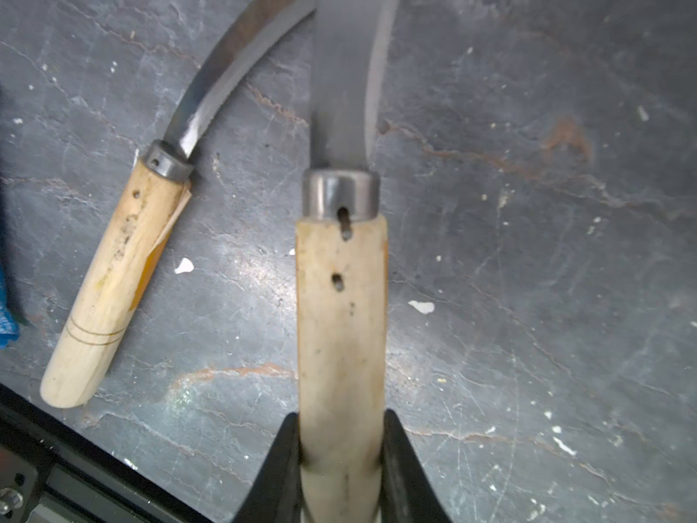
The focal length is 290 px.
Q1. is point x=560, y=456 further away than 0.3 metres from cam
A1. no

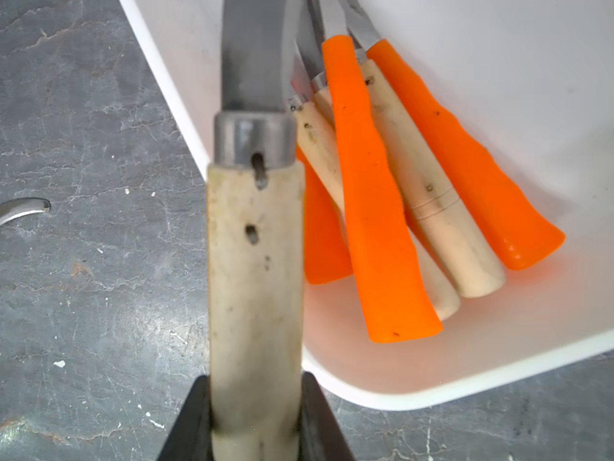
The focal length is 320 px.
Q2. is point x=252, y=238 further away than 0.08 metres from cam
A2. no

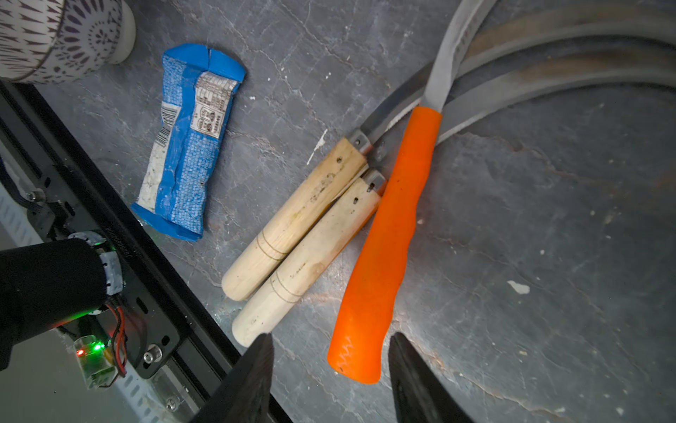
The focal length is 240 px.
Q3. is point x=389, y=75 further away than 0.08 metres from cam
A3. yes

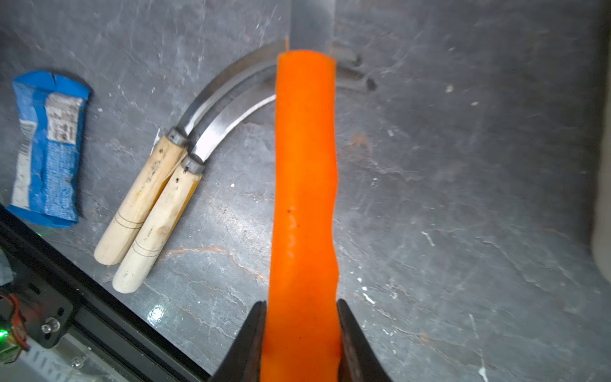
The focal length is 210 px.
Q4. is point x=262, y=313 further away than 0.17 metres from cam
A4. no

